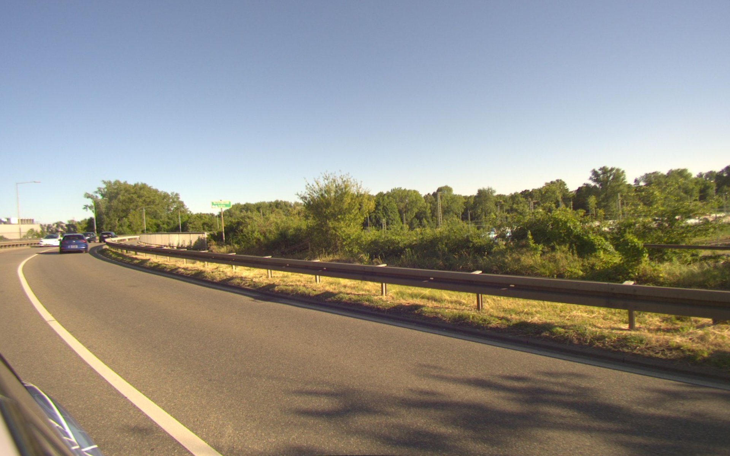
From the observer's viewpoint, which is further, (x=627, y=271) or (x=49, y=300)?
(x=49, y=300)

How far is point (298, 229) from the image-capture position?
15.4 meters

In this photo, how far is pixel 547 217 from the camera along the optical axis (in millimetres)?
10001

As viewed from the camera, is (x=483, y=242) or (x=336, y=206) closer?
(x=483, y=242)

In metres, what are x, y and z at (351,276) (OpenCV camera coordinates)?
(-0.15, 0.94, 7.45)

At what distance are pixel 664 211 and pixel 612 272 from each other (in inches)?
114

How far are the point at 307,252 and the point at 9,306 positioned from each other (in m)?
9.11

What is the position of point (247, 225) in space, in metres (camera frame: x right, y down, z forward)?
(-5.67, -0.05, 19.22)

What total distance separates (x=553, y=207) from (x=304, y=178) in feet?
27.4

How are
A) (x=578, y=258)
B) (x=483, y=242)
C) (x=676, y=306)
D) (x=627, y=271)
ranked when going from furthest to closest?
(x=483, y=242) > (x=578, y=258) > (x=627, y=271) > (x=676, y=306)

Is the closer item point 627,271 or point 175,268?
point 627,271

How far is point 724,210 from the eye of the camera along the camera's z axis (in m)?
8.60

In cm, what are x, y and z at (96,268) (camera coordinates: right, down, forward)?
(-1143, 176, 1649)

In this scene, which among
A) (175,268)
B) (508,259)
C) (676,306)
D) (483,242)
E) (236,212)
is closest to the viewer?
(676,306)

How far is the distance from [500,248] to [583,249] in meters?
2.01

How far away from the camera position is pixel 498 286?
5.52 m

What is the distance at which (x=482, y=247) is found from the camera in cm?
1020

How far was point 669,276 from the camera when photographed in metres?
7.38

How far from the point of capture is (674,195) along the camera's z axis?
29.1 feet

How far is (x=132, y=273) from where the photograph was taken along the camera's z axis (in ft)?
45.6

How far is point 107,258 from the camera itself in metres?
22.7

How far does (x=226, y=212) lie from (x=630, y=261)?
1694 cm

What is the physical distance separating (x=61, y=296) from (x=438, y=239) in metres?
9.95
